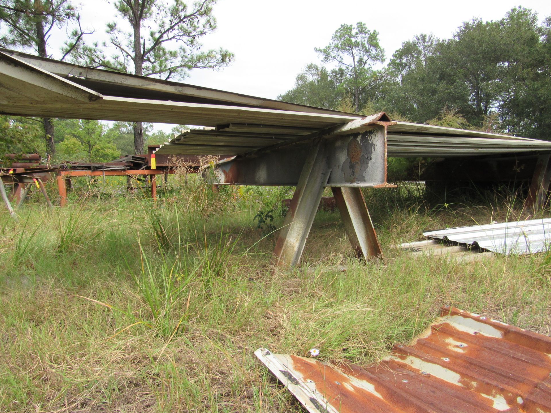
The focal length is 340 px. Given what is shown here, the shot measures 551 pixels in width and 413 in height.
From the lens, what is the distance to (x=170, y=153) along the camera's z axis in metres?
5.14

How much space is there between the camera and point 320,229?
5332 mm

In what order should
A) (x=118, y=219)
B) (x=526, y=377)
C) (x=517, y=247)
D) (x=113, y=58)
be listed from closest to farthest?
(x=526, y=377) < (x=517, y=247) < (x=118, y=219) < (x=113, y=58)

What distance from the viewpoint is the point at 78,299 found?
2726 mm

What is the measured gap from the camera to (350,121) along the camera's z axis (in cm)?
319

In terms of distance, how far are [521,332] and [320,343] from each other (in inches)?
50.6

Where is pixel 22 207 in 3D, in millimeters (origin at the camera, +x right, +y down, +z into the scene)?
(-5572, 27, 7553)

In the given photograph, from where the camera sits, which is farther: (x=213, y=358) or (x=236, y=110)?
(x=236, y=110)

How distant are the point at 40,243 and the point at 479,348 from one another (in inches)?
177

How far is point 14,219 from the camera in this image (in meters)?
5.42

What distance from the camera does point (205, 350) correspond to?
6.61 ft

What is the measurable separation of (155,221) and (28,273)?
1.28m

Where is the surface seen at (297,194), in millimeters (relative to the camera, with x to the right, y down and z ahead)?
(240, -125, 3660)

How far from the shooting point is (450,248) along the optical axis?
418 centimetres

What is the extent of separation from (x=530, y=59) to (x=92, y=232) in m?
31.5

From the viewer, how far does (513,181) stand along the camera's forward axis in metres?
6.59

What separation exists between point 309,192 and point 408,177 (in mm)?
4340

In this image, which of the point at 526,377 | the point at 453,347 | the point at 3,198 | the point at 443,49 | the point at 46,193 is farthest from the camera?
the point at 443,49

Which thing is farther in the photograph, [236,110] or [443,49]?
[443,49]

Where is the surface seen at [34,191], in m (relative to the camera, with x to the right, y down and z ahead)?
(-6.67, -0.43, 9.48)

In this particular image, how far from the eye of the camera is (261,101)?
10.4ft

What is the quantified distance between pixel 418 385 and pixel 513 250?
2.71 metres

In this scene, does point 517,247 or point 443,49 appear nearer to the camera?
point 517,247
